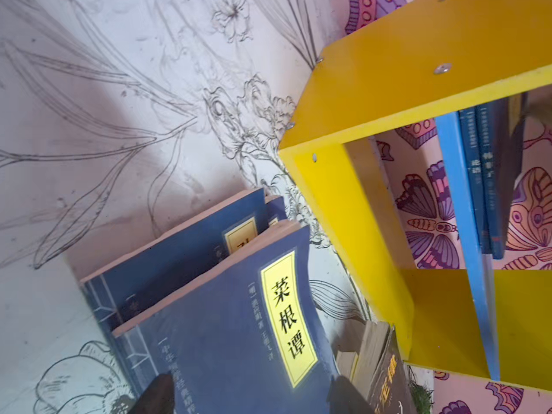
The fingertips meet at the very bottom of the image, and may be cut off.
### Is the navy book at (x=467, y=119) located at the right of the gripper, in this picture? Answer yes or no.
yes

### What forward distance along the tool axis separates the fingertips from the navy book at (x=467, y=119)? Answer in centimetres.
16.5 cm

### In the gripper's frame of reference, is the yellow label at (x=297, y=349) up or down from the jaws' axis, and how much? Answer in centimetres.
8.6 cm down

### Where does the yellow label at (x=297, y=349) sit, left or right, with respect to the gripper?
right

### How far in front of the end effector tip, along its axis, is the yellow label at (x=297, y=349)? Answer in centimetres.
9.3 cm

